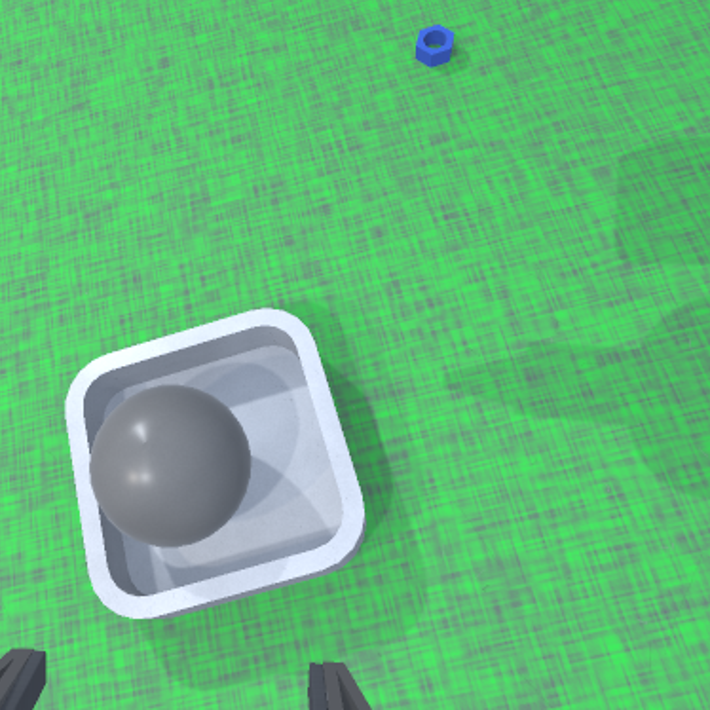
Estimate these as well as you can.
Need to align with the nut at (433,54): what's my horizontal and vertical correction?
A) left 8.8 cm, then down 14.0 cm B) right 8.8 cm, then up 14.0 cm C) right 8.8 cm, then down 14.0 cm D) left 8.8 cm, then up 14.0 cm
B) right 8.8 cm, then up 14.0 cm
Need the left-right offset of the tray at (281,467) wrt the fingertips.
right 1.7 cm
How far does the arm still need to advance before the fingertips are even with the tray at (281,467)?
A) 28.3 cm B) 45.6 cm C) 73.7 cm D) 17.5 cm
D) 17.5 cm
To get the tool pointing straight at the point at (490,93), which way do I go and by how much?
A) left 11.3 cm, then up 12.1 cm B) right 11.3 cm, then down 12.1 cm C) right 11.3 cm, then up 12.1 cm D) left 11.3 cm, then down 12.1 cm
C) right 11.3 cm, then up 12.1 cm
What forward distance along the approach axis separates the fingertips from the nut at (433,54)?
A) 25.6 cm B) 12.9 cm C) 50.7 cm
A) 25.6 cm
Tell me the sideways offset of the ball at (169,466) relative to the end effector.
left 1.9 cm
Would the tool's pointing direction hit within 4.7 cm of the point at (316,633)?
A) No B) Yes
A) No
How much does the wrist need to advance for the fingertips to be even with the ball at (169,466)?
A) 12.7 cm B) 7.1 cm C) 3.9 cm
A) 12.7 cm
